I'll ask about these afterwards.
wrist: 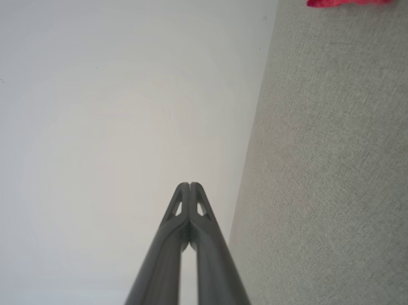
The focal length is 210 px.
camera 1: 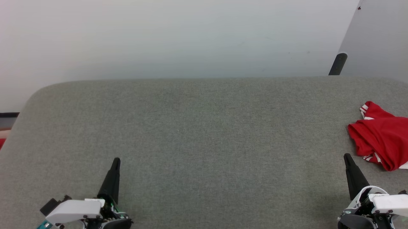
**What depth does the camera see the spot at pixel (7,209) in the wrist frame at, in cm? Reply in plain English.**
Somewhere near 61.8 centimeters.

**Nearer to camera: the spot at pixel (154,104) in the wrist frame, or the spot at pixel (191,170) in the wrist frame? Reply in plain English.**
The spot at pixel (154,104) in the wrist frame, by the look of it.

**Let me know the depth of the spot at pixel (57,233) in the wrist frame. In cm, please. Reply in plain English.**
It's 66.0 centimeters away.

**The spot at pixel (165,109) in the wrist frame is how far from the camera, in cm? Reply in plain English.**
Close to 58.8 centimeters.

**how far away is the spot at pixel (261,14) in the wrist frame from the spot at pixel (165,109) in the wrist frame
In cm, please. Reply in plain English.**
approx 32.7 centimeters

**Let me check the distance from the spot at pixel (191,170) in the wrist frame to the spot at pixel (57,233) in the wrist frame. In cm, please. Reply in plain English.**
About 51.4 centimeters, straight-line.

